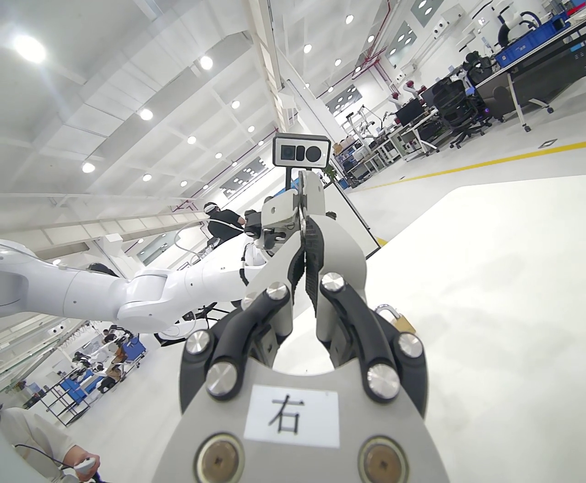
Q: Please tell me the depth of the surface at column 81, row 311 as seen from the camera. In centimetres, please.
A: about 36.1 cm
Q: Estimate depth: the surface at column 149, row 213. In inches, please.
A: about 232.1 in
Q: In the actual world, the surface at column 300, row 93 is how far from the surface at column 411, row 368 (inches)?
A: about 212.9 in
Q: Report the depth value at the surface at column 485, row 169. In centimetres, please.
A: about 226.5 cm
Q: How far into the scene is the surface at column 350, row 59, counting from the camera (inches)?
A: about 212.1 in
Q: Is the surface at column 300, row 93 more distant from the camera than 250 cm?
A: yes
